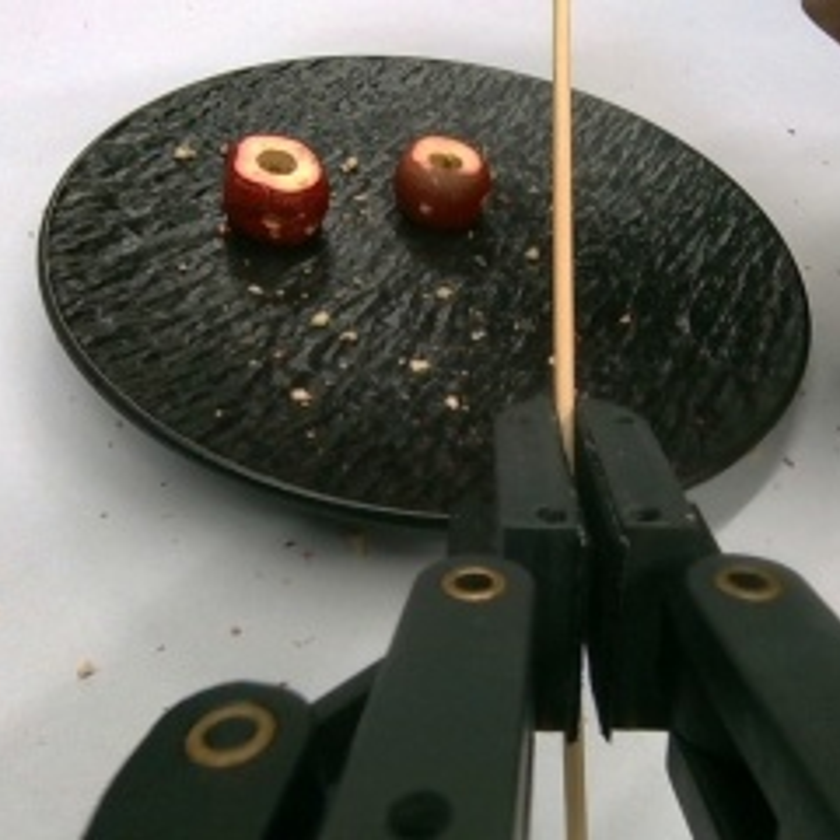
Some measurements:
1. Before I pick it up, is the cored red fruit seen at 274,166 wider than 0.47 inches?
yes
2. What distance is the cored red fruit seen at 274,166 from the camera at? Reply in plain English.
About 8.6 inches from the camera.
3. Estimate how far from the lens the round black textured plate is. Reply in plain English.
Depth: 7.3 inches.
